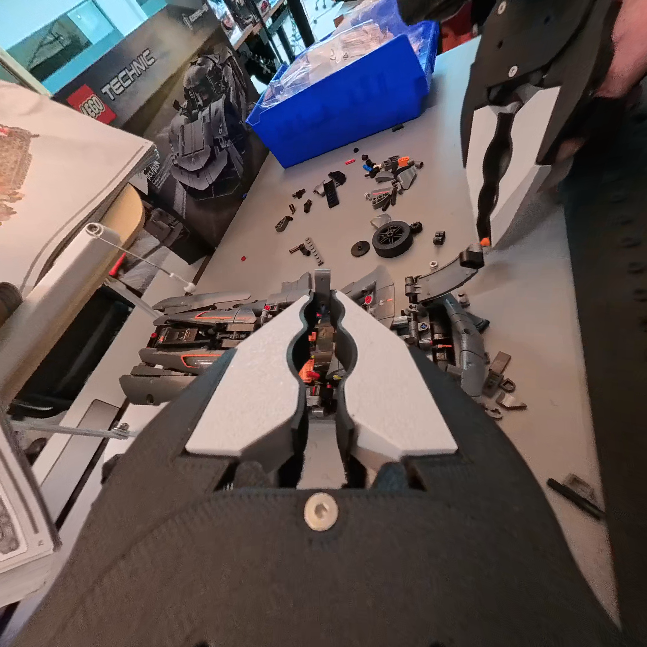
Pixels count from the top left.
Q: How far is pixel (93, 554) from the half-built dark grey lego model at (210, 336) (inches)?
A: around 8.6 inches
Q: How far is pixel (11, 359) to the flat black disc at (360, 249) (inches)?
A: around 12.7 inches
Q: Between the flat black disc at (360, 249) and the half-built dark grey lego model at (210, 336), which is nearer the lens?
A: the half-built dark grey lego model
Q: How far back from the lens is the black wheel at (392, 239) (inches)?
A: around 11.6 inches
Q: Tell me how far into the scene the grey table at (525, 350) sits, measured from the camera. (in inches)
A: around 7.7 inches
